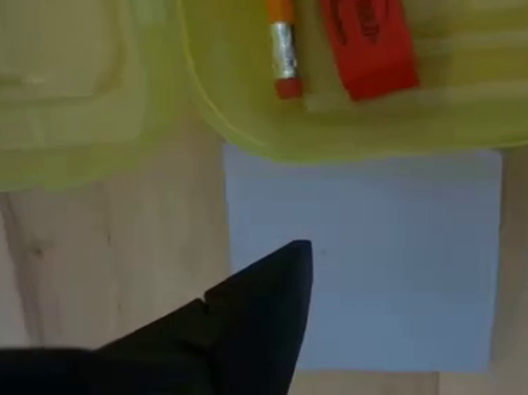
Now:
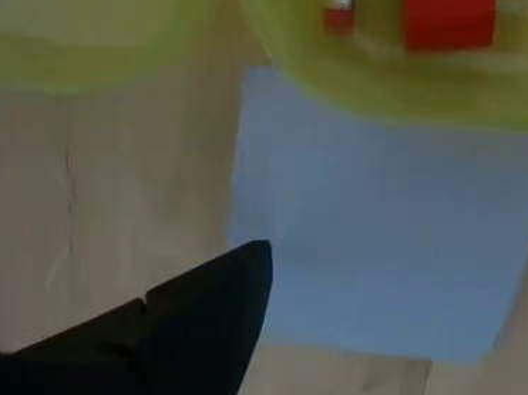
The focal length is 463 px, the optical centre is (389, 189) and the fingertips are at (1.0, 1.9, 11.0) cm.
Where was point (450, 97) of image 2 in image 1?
[392, 133]
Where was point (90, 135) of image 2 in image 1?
[121, 215]
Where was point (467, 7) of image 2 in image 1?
[388, 57]
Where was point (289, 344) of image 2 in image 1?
[310, 369]
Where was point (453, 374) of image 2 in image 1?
[461, 384]
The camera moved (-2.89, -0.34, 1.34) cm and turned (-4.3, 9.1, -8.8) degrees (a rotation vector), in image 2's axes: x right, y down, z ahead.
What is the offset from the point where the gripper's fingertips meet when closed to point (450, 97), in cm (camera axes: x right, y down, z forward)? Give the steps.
Same point in image 1: (392, 133)
Lens distortion: small
With the camera's turn undone = (392, 133) rotated by (4.3, -9.1, 8.8) degrees = (329, 92)
Disparity in x = 329 - 450 = -121 px
Pixels from centre = 329 - 389 = -60 px
Depth = (focal length × move right - pixels from centre × move ahead) / disparity = (463 × (-2.89) - (-60) × 1.34) / (-121) = (-1338.07 - (-80.4)) / (-121) = -1257.67 / (-121) = 10.4 cm
Right of the camera = (x - centre x) × depth / focal length = (450 - 389) × 10.4 / 463 = 1.4 cm
Down from the camera = (y - centre y) × depth / focal length = (97 - 189) × 10.4 / 463 = -2.1 cm
From the fingertips = (right, down, depth) - fingertips = (1.4, -2.1, 10.4) - (1.0, 1.9, 11.0) = (0.4, -4.0, -0.6) cm
Between the fingers? no
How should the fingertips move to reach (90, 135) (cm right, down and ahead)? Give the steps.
Same point in image 1: (121, 215)
Lens distortion: small
With the camera's turn undone = (121, 215) rotated by (4.3, -9.1, 8.8) degrees = (13, 129)
Disparity in x = 13 - 90 = -77 px
Pixels from centre = 13 - 389 = -376 px
Depth = (focal length × move right - pixels from centre × move ahead) / disparity = (463 × (-2.89) - (-376) × 1.34) / (-77) = (-1338.07 - (-503.84)) / (-77) = -834.23 / (-77) = 10.8 cm
Right of the camera = (x - centre x) × depth / focal length = (90 - 389) × 10.8 / 463 = -7.0 cm
Down from the camera = (y - centre y) × depth / focal length = (135 - 189) × 10.8 / 463 = -1.3 cm
From the fingertips = (right, down, depth) - fingertips = (-7.0, -1.3, 10.8) - (1.0, 1.9, 11.0) = (-8.0, -3.2, -0.2) cm
Between the fingers? no
